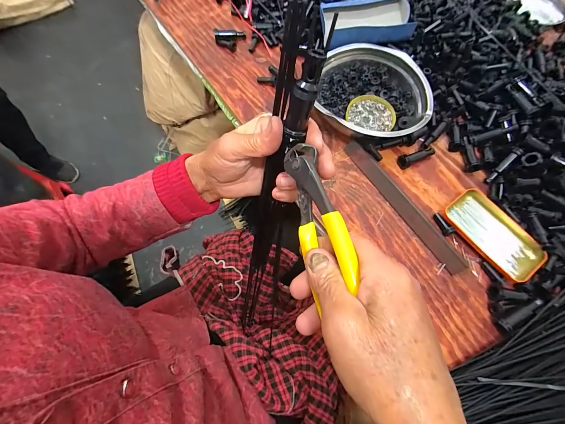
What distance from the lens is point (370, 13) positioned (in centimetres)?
56.1

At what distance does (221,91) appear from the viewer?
1.848 feet

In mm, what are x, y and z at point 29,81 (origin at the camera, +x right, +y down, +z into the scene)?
(-1482, -767, 1633)

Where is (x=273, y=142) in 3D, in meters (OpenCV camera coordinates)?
(-0.007, -0.056, 0.227)

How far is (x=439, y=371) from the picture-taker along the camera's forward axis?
0.14 m

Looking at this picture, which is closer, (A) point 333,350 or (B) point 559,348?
(A) point 333,350

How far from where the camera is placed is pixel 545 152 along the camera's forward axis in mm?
449

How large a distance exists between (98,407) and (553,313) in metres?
0.52

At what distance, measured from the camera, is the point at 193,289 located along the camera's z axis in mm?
535

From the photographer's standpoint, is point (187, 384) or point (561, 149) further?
point (561, 149)

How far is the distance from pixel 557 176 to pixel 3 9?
295.1cm

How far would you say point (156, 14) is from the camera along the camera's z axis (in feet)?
2.15

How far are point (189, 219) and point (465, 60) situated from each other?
0.56m

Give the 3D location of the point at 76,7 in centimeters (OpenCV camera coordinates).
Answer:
(-153.1, -152.2, 207.7)

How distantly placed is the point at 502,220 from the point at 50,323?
0.57m

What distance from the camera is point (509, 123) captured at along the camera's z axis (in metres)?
0.48

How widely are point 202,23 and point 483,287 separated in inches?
30.07

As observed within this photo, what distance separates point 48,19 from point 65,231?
2584mm

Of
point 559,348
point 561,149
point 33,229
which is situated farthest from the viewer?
point 561,149

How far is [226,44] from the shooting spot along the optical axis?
0.60m

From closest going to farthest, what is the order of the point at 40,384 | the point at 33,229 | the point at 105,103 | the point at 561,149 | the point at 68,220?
the point at 40,384
the point at 33,229
the point at 68,220
the point at 561,149
the point at 105,103

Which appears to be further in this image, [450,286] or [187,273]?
[187,273]

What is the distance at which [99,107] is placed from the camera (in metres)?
1.62
